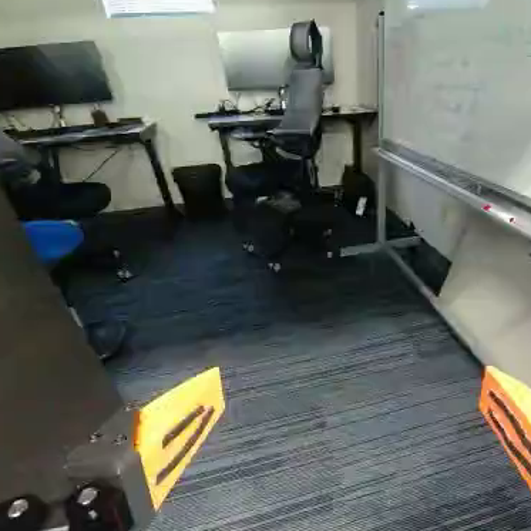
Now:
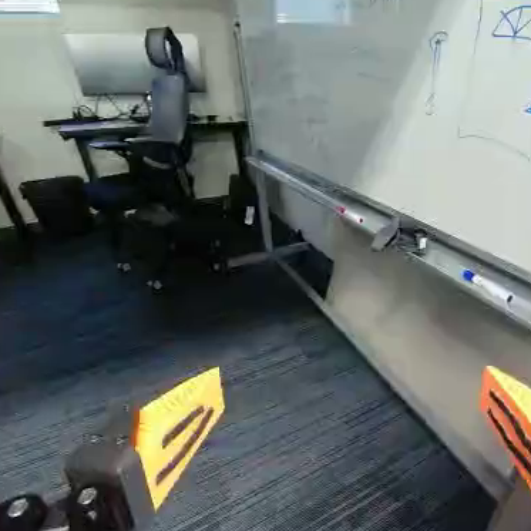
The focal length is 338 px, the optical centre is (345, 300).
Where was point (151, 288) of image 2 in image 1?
[272, 269]
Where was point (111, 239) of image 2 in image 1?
[238, 222]
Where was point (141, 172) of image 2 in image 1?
[273, 162]
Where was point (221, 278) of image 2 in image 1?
[334, 265]
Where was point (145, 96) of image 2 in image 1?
[280, 89]
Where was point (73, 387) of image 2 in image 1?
[208, 353]
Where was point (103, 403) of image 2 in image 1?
[229, 370]
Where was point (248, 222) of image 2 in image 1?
[359, 213]
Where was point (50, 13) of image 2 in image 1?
[206, 13]
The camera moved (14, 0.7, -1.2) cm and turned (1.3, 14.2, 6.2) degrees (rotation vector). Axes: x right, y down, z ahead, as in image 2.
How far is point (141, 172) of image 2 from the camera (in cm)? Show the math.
In image 1: (273, 162)
Lens distortion: small
With the camera's turn undone = (273, 162) rotated by (-1.3, -14.2, -6.2) degrees = (164, 172)
Parallax in x = 164 - 141 = 23 px
Pixels from centre = 164 - 345 = -181 px
Depth = (focal length · move right - pixels from centre · move ahead) / parallax = (338 · 14 - (-181) · (-1.2)) / 23 = (4732 - 217.2) / 23 = 4514.8 / 23 = 196.3 cm
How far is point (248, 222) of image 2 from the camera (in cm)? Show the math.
In image 1: (359, 213)
Lens distortion: small
With the camera's turn undone = (359, 213) rotated by (-1.3, -14.2, -6.2) degrees = (265, 223)
Parallax in x = 265 - 248 = 17 px
Pixels from centre = 265 - 345 = -80 px
Depth = (focal length · move right - pixels from centre · move ahead) / parallax = (338 · 14 - (-80) · (-1.2)) / 17 = (4732 - 96) / 17 = 4636 / 17 = 272.7 cm
